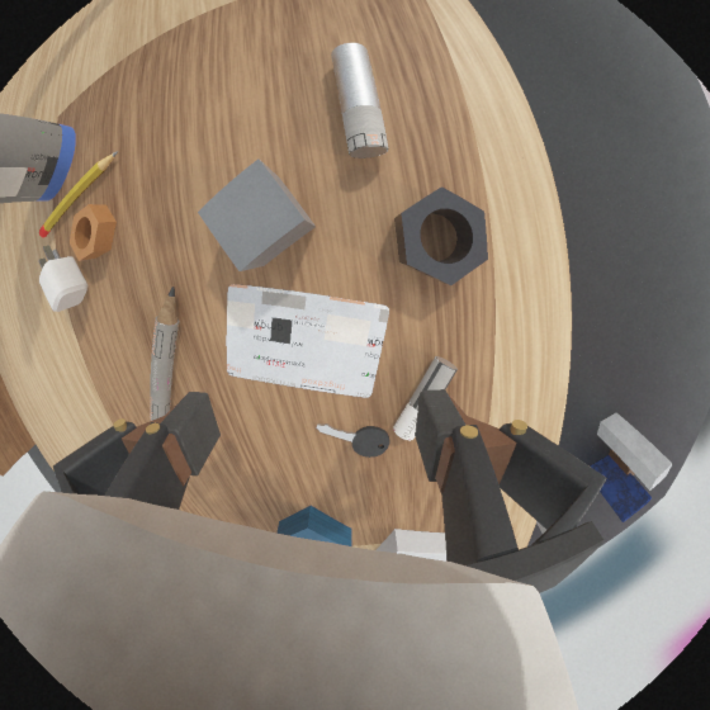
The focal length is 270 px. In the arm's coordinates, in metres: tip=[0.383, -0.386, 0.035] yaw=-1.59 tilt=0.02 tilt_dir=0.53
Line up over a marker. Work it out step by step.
Marker: at (162, 356)
Spot straight below the gripper: (326, 348)
Error right in the image ≈ -0.096 m
Error up in the image ≈ 0.002 m
Image right, in the arm's axes = (cos(yaw), sin(yaw)) = (cos(-1.59), sin(-1.59)) = (-0.019, -1.000)
Image up, in the arm's axes = (-sin(yaw), cos(yaw)) = (1.000, -0.019)
Move = error right · image right + error up · image up = -0.096 · (-0.019, -1.000) + 0.002 · (1.000, -0.019) = (0.004, 0.096) m
Goal = tip + move = (0.383, -0.386) + (0.004, 0.096) = (0.387, -0.290) m
Length of the move = √(0.004² + 0.096²) = 0.096 m
Lined up to begin with (within 0.02 m)? 0.096 ≥ 0.02, so no
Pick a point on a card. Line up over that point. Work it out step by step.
Card: at (304, 339)
Spot straight below the gripper: (326, 348)
Error right in the image ≈ -0.011 m
Error up in the image ≈ 0.006 m
Image right, in the arm's axes = (cos(yaw), sin(yaw)) = (cos(-1.59), sin(-1.59)) = (-0.019, -1.000)
Image up, in the arm's axes = (-sin(yaw), cos(yaw)) = (1.000, -0.019)
Move = error right · image right + error up · image up = -0.011 · (-0.019, -1.000) + 0.006 · (1.000, -0.019) = (0.006, 0.011) m
Goal = tip + move = (0.383, -0.386) + (0.006, 0.011) = (0.389, -0.375) m
Length of the move = √(0.006² + 0.011²) = 0.013 m
Lined up to begin with (within 0.02 m)? 0.013 < 0.02, so yes
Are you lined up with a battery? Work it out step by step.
Battery: at (431, 380)
Spot straight below the gripper: (326, 348)
Error right in the image ≈ 0.055 m
Error up in the image ≈ -0.015 m
Image right, in the arm's axes = (cos(yaw), sin(yaw)) = (cos(-1.59), sin(-1.59)) = (-0.019, -1.000)
Image up, in the arm's axes = (-sin(yaw), cos(yaw)) = (1.000, -0.019)
Move = error right · image right + error up · image up = 0.055 · (-0.019, -1.000) + (-0.015) · (1.000, -0.019) = (-0.016, -0.055) m
Goal = tip + move = (0.383, -0.386) + (-0.016, -0.055) = (0.367, -0.441) m
Length of the move = √((-0.016)² + (-0.055)²) = 0.057 m
Lined up (within 0.02 m)? 0.057 ≥ 0.02, so no
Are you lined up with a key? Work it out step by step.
Key: at (361, 439)
Spot straight below the gripper: (326, 348)
Error right in the image ≈ 0.018 m
Error up in the image ≈ -0.060 m
Image right, in the arm's axes = (cos(yaw), sin(yaw)) = (cos(-1.59), sin(-1.59)) = (-0.019, -1.000)
Image up, in the arm's axes = (-sin(yaw), cos(yaw)) = (1.000, -0.019)
Move = error right · image right + error up · image up = 0.018 · (-0.019, -1.000) + (-0.060) · (1.000, -0.019) = (-0.060, -0.017) m
Goal = tip + move = (0.383, -0.386) + (-0.060, -0.017) = (0.323, -0.403) m
Length of the move = √((-0.060)² + (-0.017)²) = 0.062 m
Lined up (within 0.02 m)? 0.062 ≥ 0.02, so no
